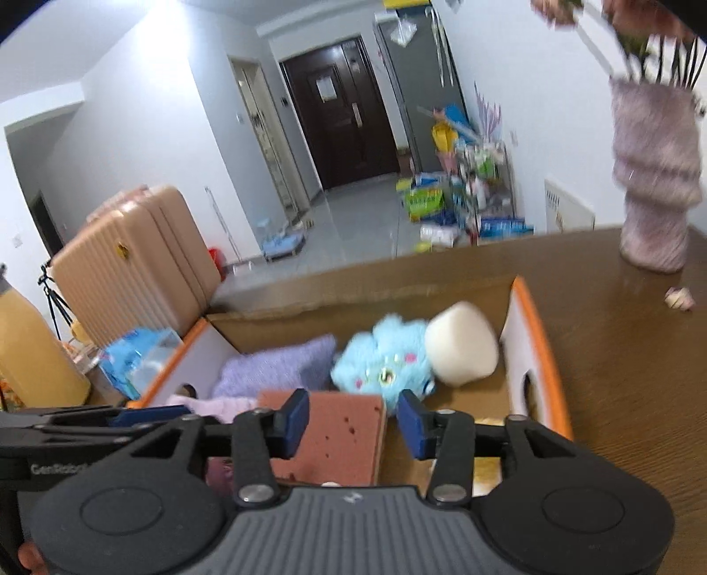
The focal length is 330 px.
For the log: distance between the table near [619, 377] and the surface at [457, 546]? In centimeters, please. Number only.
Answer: 26.5
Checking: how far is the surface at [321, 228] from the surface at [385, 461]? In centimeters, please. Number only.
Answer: 312.1
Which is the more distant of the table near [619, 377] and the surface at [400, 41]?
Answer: surface at [400, 41]
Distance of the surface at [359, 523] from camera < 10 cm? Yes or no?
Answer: Yes.
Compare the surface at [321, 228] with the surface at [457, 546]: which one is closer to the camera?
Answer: surface at [457, 546]
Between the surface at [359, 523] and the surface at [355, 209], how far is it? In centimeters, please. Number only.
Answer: 353.9
